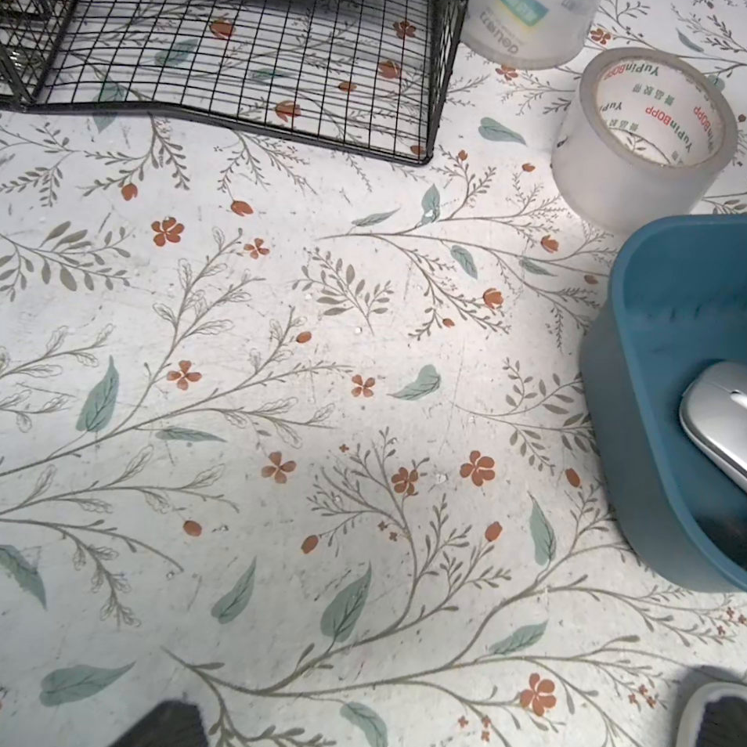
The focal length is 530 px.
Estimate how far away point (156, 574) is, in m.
0.22
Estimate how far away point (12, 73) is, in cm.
26.2
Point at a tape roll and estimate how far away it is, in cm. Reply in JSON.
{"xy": [635, 124], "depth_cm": 34.6}
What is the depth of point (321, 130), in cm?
31.2
